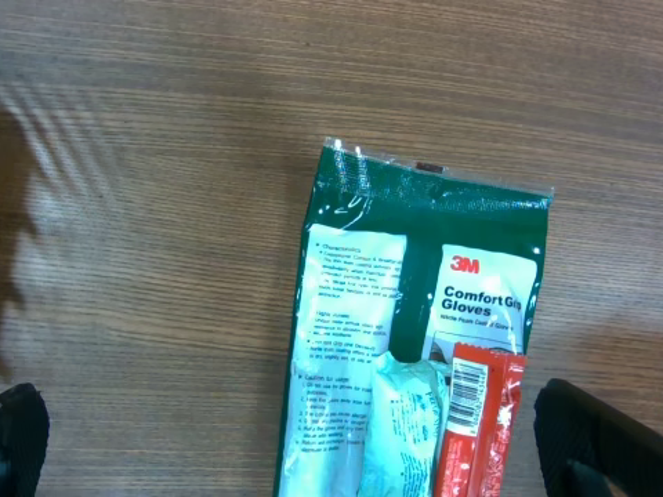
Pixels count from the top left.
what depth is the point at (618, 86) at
roughly 28.6 centimeters
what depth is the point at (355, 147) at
roughly 25.4 centimeters
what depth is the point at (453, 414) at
roughly 20.5 centimeters
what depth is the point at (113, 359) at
roughly 22.5 centimeters
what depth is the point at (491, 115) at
roughly 27.0 centimeters
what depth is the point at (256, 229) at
roughly 24.2 centimeters
